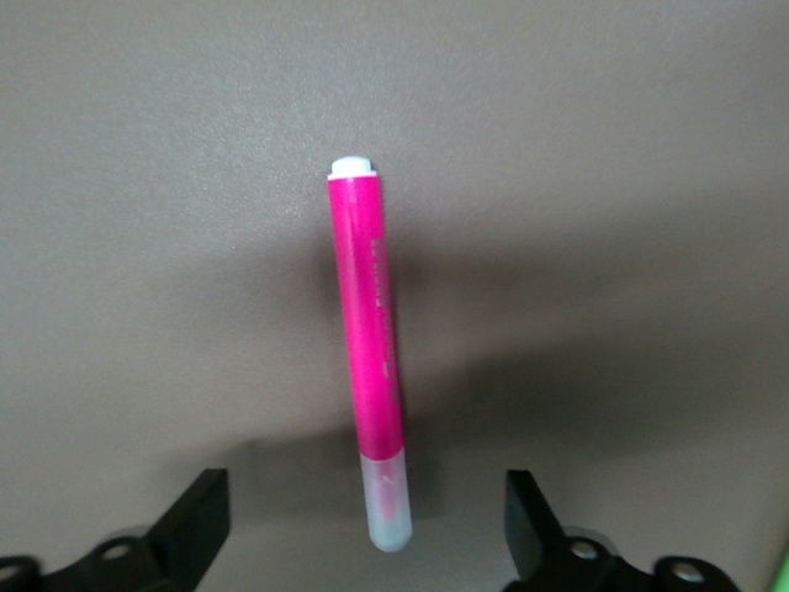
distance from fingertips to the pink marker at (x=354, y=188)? Roughly 0.098 metres.
